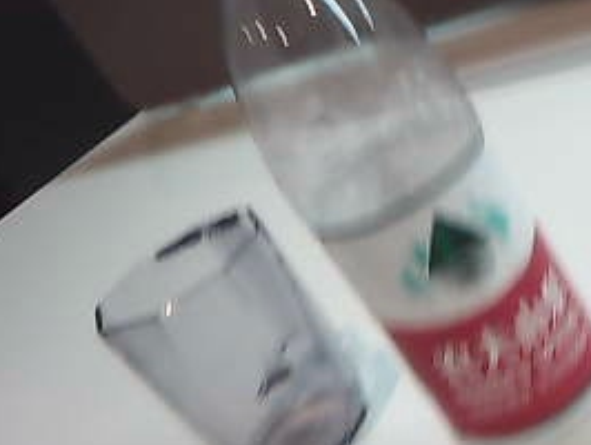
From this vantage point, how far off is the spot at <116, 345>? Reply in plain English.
I'd say 416 mm.
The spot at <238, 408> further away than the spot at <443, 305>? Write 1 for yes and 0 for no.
1
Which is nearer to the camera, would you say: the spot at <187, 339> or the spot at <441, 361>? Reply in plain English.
I'd say the spot at <441, 361>.
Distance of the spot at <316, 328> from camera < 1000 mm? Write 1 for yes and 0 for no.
1
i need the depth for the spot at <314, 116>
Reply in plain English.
Estimated at 275 mm.
